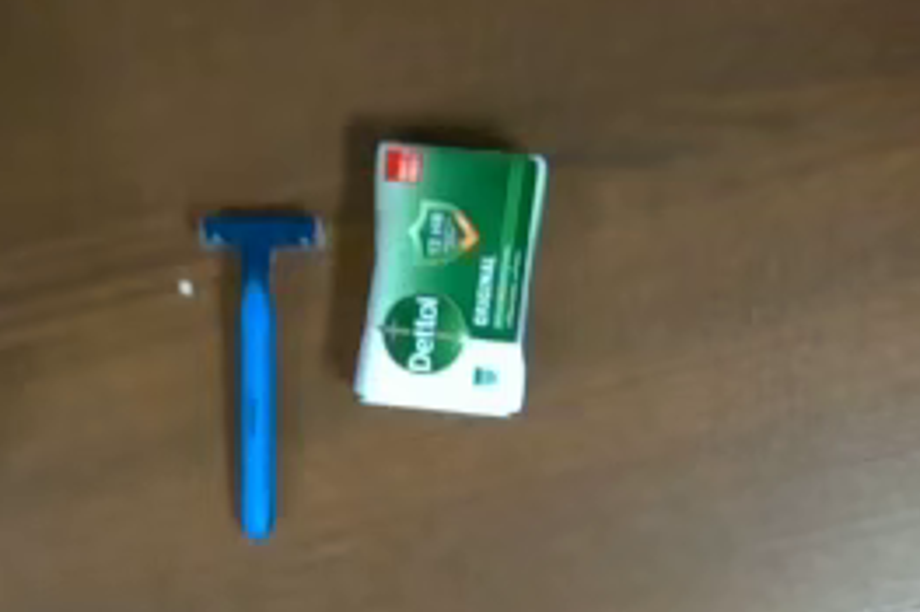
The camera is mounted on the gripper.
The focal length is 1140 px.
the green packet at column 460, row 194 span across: 51 mm
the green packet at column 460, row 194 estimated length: 85 mm
